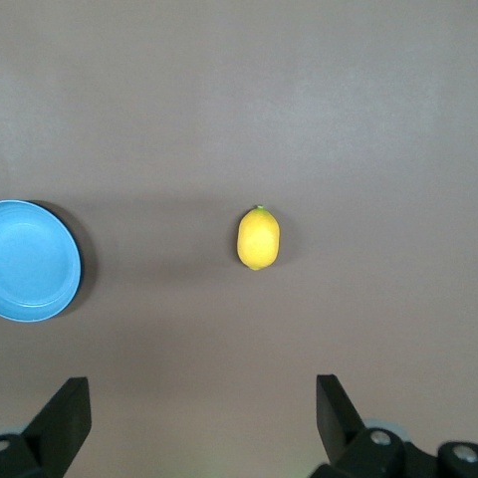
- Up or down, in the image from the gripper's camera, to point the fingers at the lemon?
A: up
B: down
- A
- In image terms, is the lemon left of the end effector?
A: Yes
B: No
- B
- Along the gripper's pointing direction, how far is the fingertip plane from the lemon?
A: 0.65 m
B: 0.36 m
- B
